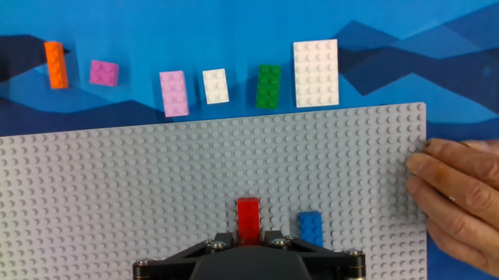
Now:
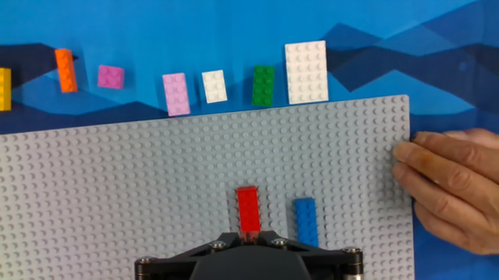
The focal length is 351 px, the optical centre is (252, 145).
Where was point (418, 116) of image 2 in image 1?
[435, 124]
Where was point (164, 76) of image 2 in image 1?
[161, 74]
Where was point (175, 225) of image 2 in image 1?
[170, 238]
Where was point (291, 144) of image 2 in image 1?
[297, 153]
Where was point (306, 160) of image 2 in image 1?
[312, 171]
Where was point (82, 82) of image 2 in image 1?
[73, 78]
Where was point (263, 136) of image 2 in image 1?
[266, 144]
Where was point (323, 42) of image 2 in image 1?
[334, 41]
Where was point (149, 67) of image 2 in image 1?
[145, 63]
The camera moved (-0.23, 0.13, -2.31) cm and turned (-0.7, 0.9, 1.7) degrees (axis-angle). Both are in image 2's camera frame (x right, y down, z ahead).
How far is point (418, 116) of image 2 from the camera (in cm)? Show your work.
Same point in image 1: (435, 124)
Lens distortion: small
With the camera's turn undone = (435, 124) rotated by (0.7, -0.9, -1.7) degrees = (427, 115)
Parallax in x = 427 - 418 = 9 px, too small to triangulate
Depth by eye ≈ 30.0 cm
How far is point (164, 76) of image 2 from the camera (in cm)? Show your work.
Same point in image 1: (161, 74)
Lens distortion: small
With the camera's turn undone = (161, 74) rotated by (0.7, -0.9, -1.7) degrees = (153, 72)
Parallax in x = 153 - 164 = -11 px
Pixels from centre = 153 - 252 = -99 px
Depth = (focal length · move right - pixels from centre · move ahead) / parallax = (351 · (-0.23) - (-99) · (-2.31)) / (-11) = (-80.73 - 228.69) / (-11) = -309.42 / (-11) = 28.1 cm
